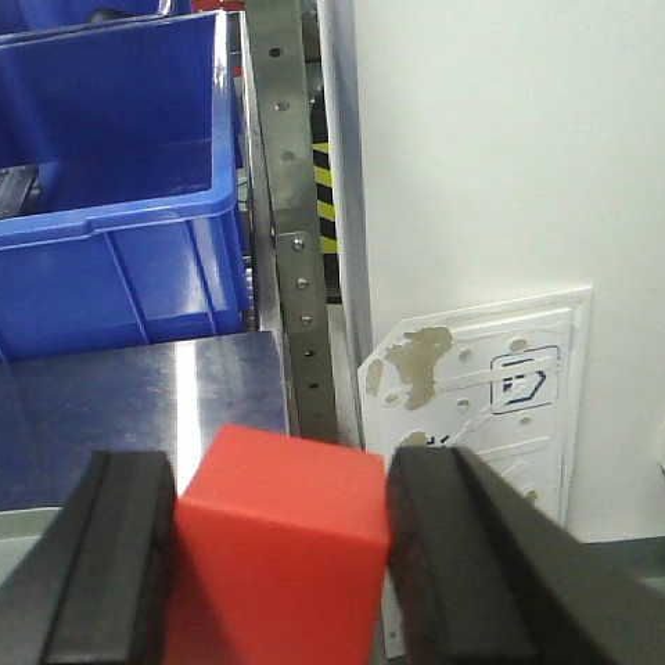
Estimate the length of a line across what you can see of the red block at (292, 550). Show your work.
Actual span ≈ 2.8 cm
Endpoints: (179, 543), (385, 557)
Span in the image = sqrt((385 - 179)^2 + (557 - 543)^2) = 206 px
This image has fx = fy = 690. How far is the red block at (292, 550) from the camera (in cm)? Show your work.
Depth = focal length * actual span / span in the image = 690 * 2.8 / 206 = 9.4 cm
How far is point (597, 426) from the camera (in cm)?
103.5
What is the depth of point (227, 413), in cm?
55.5
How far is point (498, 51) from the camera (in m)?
0.753
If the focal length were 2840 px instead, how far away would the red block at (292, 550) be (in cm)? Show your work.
Depth = focal length * actual span / span in the image = 2840 * 2.8 / 206 = 38.6 cm
